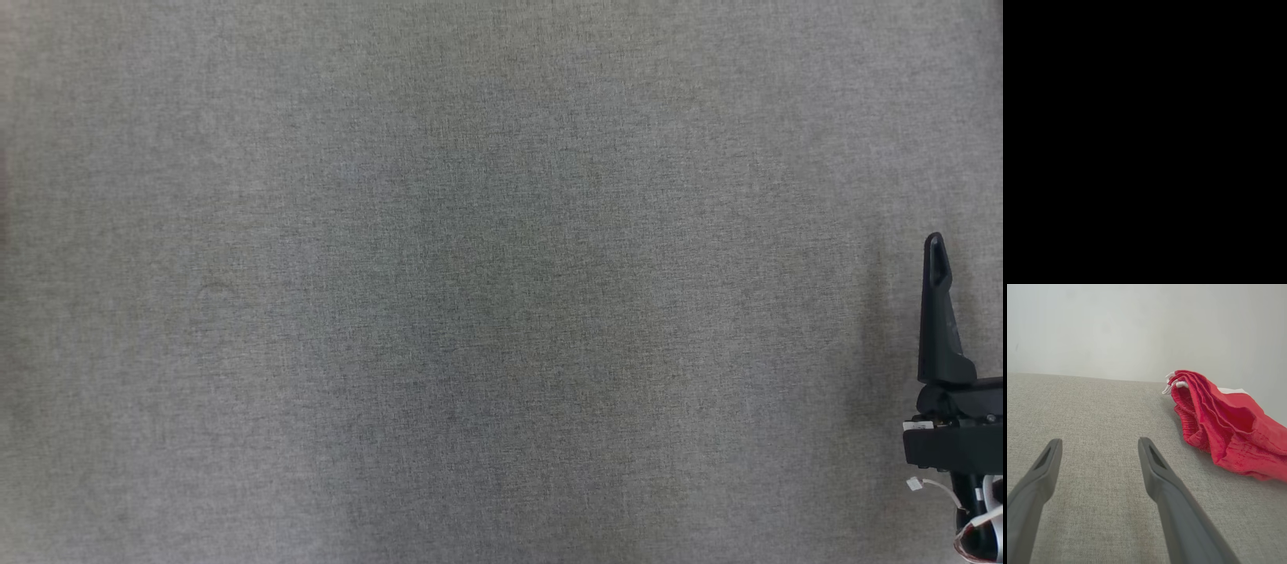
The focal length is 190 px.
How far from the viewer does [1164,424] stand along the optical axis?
0.790 feet

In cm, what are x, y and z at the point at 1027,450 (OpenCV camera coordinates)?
(-10.7, 2.4, 15.3)

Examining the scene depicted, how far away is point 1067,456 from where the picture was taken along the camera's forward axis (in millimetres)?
159

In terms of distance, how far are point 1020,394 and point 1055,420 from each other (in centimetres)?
8.5

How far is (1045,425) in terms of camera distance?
0.185 meters

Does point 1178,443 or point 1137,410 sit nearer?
point 1178,443

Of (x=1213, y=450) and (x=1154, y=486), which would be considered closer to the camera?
(x=1154, y=486)

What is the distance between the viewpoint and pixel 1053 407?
21.8cm

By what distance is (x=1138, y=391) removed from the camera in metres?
0.319

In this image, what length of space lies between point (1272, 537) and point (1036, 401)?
0.882 ft

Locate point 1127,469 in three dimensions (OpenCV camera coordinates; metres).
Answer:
(-0.018, 0.041, 0.166)

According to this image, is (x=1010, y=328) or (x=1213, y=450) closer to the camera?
(x=1213, y=450)

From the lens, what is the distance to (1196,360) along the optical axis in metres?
0.539

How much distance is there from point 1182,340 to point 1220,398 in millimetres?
357

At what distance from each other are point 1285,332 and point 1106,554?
64.4 centimetres

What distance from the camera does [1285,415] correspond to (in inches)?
27.17

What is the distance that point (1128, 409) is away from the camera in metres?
0.254

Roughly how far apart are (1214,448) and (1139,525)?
0.094m

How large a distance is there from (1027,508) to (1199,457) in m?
0.174

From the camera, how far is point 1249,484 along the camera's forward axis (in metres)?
0.192

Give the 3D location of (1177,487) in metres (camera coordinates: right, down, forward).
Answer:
(0.012, 0.026, 0.081)

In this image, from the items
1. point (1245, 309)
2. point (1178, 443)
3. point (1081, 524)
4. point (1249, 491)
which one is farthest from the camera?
point (1245, 309)

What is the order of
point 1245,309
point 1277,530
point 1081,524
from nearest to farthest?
1. point 1081,524
2. point 1277,530
3. point 1245,309
